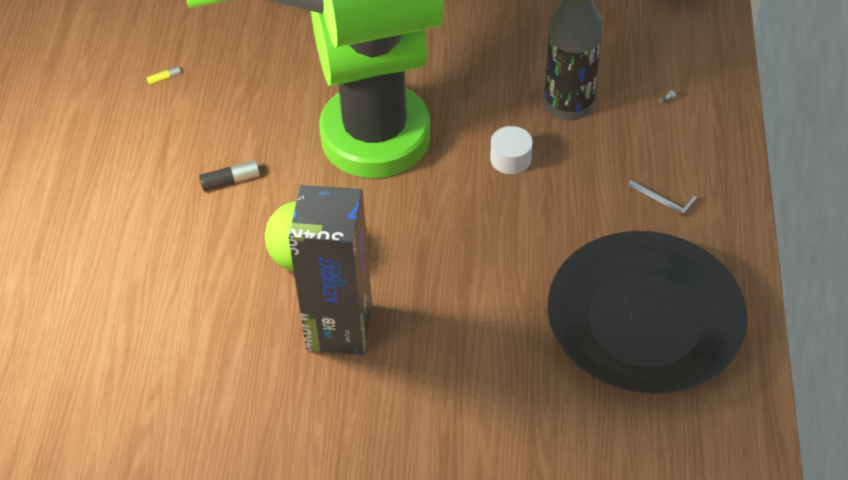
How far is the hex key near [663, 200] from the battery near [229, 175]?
0.52 m
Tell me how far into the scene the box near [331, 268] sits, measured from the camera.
1.42 m or so.
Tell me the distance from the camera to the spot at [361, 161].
That's 1.67 m.
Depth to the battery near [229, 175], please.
That's 1.68 m.
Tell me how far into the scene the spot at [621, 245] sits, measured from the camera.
The depth is 1.60 m.
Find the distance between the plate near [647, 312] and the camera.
Approximately 1.56 m.
